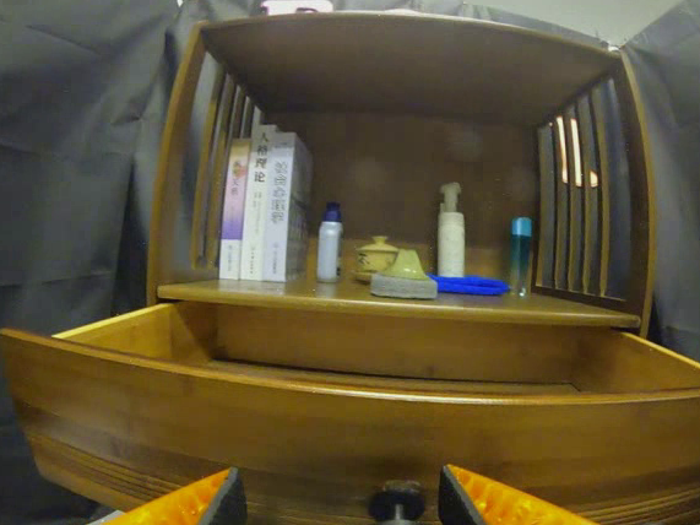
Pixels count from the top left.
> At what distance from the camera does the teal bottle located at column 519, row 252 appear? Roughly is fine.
624 mm.
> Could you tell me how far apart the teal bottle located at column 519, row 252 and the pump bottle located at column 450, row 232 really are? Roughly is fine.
122 mm.
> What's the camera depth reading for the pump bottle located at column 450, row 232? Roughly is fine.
635 mm.
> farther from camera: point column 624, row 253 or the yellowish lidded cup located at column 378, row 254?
The yellowish lidded cup located at column 378, row 254.
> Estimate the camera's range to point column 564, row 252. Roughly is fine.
590 mm.
